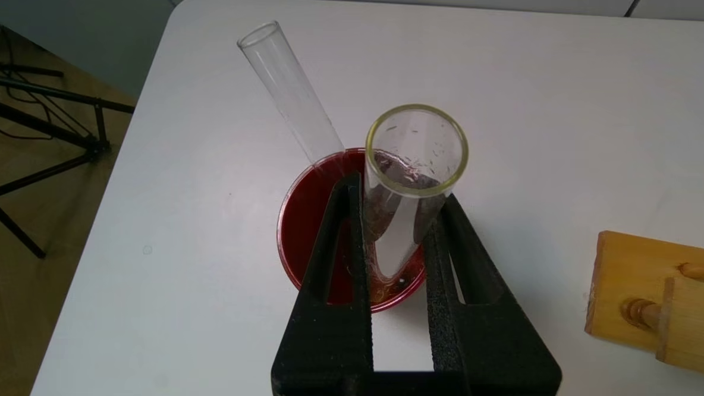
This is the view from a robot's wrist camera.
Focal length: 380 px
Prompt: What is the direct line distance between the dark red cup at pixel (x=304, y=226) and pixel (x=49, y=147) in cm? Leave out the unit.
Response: 169.3

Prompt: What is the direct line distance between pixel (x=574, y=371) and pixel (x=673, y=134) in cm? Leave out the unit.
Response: 16.6

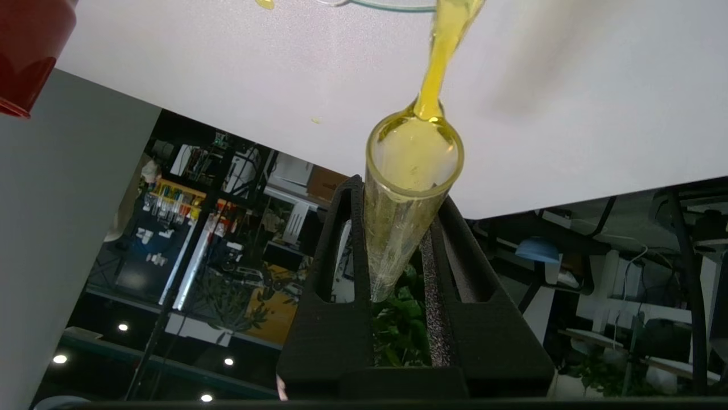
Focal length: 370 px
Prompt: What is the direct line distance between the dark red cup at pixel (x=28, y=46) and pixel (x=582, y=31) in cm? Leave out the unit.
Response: 25.7

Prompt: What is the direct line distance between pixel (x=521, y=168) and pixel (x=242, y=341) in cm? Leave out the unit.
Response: 408.9

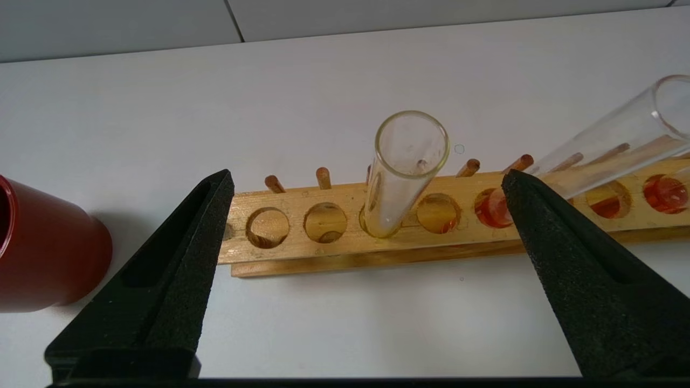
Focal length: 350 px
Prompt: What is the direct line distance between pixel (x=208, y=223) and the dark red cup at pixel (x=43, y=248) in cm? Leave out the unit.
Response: 17.6

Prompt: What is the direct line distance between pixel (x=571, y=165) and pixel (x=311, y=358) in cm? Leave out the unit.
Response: 20.1

